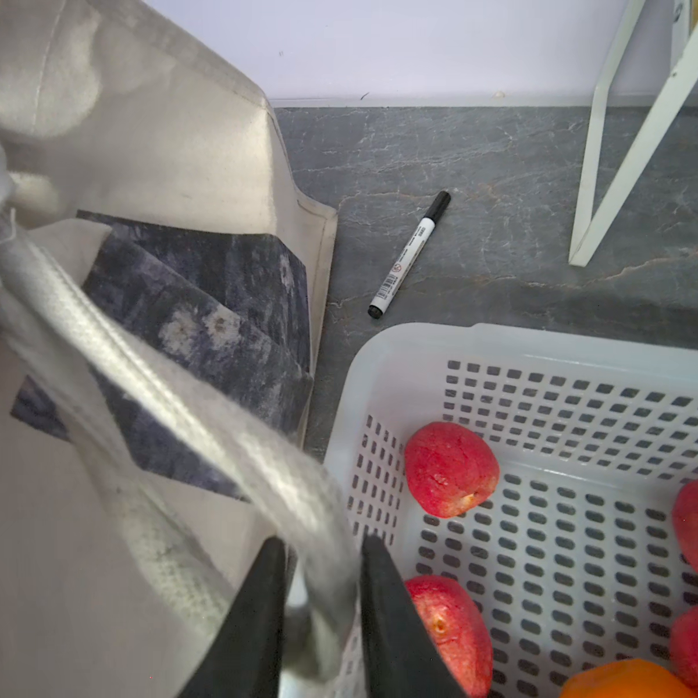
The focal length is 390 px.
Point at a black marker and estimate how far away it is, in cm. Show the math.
Position in the image: (410, 253)
Endpoints: (372, 316), (446, 191)
Size in the image = sqrt((446 - 372)^2 + (316 - 191)^2) = 145 px
Physical size: about 13.8 cm
Distance = focal length * physical size / size in the image = 390 * 13.8 / 145 = 37.1 cm
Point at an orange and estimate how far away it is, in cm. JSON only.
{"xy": [631, 677], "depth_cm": 17.7}
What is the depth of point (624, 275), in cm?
30.8
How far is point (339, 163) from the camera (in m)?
0.443
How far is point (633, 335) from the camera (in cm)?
28.8
